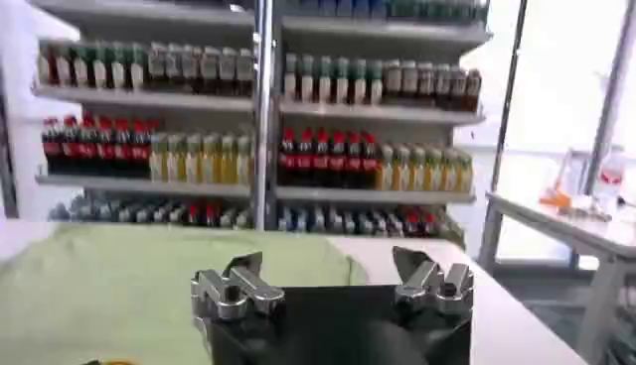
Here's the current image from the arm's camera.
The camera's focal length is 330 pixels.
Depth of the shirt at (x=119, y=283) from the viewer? Around 0.47 m
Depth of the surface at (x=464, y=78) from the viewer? Around 1.41 m
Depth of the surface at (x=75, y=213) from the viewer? Around 1.39 m
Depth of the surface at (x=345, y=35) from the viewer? Around 1.43 m
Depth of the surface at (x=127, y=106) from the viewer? Around 1.59 m
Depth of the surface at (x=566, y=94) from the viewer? Around 2.03 m
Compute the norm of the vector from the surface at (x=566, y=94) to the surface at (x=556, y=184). Around 1.26 m
